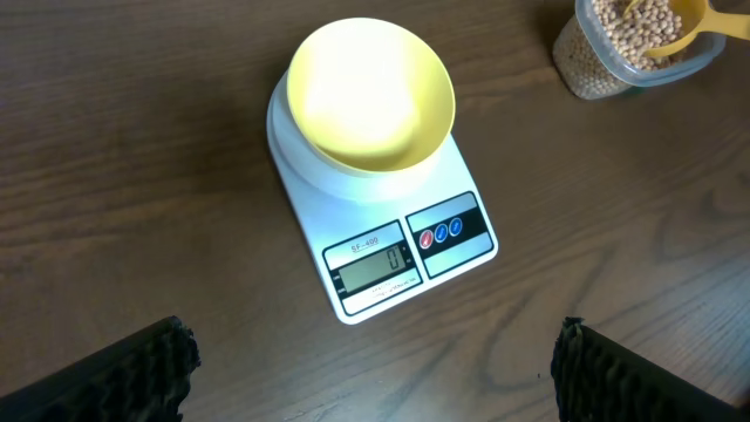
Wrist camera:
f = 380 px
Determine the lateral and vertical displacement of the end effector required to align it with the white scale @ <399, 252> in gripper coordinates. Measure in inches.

Right: 0.7 inches, down: 3.6 inches.

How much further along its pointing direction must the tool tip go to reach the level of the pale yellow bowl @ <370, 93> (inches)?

Roughly 9.6 inches.

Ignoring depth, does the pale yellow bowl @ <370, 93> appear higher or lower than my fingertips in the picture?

Higher.

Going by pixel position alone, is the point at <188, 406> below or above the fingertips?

Below.

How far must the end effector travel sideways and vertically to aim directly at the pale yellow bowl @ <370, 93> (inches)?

Left: 0.2 inches, up: 0.9 inches.

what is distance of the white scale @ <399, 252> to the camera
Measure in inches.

Roughly 12.0 inches.

